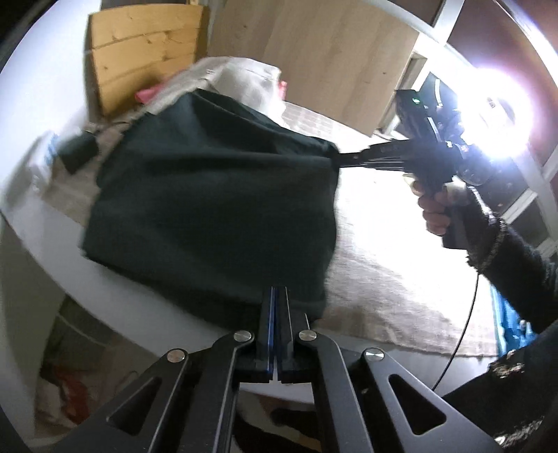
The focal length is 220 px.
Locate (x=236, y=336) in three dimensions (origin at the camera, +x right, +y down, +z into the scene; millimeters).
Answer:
(-15, 39, 73)

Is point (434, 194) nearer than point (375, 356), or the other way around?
point (375, 356)

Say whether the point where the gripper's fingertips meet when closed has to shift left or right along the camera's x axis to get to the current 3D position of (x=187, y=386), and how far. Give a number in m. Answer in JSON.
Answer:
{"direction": "left", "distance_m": 0.030}

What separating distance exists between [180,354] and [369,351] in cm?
6.6

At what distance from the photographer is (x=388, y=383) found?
4.6cm

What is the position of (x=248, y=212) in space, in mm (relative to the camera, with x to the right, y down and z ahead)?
(-26, -18, 185)

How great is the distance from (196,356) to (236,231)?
123mm

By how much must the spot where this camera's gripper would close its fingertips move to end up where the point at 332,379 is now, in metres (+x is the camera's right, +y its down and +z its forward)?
(0.016, 0.007, -0.081)

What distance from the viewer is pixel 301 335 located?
0.07 metres

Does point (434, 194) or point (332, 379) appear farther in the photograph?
point (434, 194)

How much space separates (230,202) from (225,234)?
0.03 m

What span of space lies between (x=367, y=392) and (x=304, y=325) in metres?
0.04

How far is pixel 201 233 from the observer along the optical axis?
171 millimetres

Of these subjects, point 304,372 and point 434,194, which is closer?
point 304,372

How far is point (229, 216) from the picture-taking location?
18.0 cm

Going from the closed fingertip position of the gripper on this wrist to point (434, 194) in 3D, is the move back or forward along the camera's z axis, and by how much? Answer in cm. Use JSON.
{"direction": "forward", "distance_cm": 4.6}

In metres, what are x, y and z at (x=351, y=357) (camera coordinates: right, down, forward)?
(0.026, 0.045, 0.064)

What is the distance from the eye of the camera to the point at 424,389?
0.04 m

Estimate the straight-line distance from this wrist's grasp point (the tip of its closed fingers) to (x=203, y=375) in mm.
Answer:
83

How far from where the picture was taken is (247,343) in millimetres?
70

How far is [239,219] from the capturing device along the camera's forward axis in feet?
0.60

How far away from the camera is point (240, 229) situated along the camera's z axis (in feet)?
0.59

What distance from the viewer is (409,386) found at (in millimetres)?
44

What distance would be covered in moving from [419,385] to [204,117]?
0.30 meters
